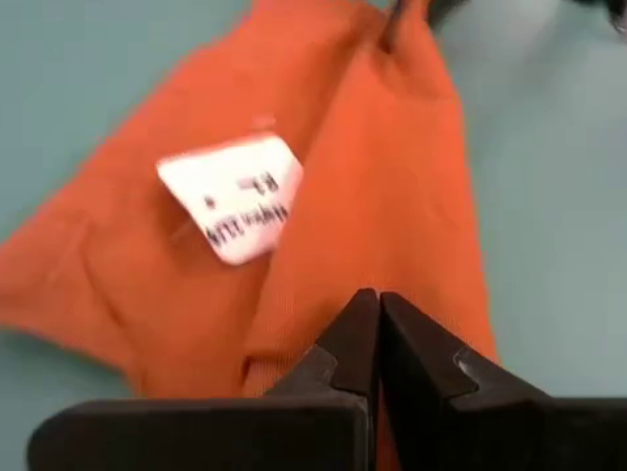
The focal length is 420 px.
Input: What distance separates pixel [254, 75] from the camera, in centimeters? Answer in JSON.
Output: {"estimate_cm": 17.7}
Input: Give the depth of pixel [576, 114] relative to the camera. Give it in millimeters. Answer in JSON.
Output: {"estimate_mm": 214}
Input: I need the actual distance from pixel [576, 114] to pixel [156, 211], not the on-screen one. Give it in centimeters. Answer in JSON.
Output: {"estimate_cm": 21.1}
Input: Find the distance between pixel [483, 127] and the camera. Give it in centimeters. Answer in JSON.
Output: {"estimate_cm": 18.4}
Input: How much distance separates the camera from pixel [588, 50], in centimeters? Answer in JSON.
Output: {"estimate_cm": 25.9}
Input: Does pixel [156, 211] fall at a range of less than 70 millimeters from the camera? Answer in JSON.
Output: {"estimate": false}
